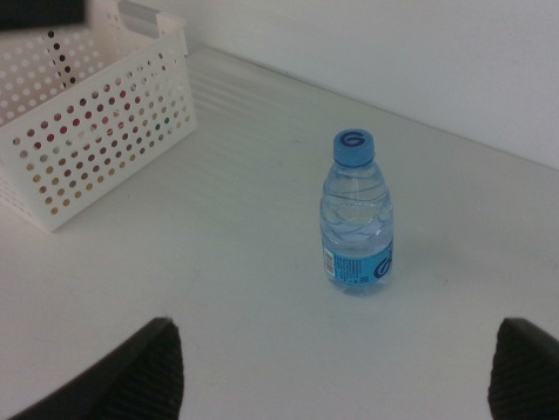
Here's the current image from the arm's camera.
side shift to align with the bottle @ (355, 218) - right by 0.029 metres
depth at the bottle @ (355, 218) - 0.438 metres
